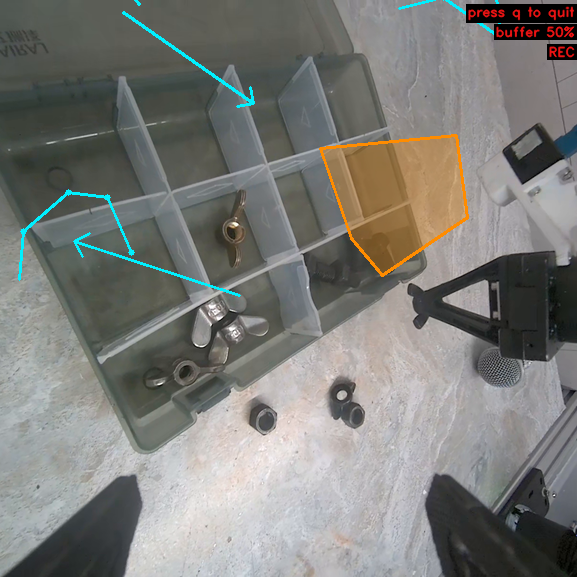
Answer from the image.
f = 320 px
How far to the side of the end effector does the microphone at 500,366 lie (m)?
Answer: Roughly 0.288 m to the right.
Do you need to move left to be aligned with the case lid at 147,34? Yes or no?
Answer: yes
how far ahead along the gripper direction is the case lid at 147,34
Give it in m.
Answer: 0.249 m along the approach axis.
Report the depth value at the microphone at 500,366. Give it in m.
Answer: Somewhere near 0.425 m.
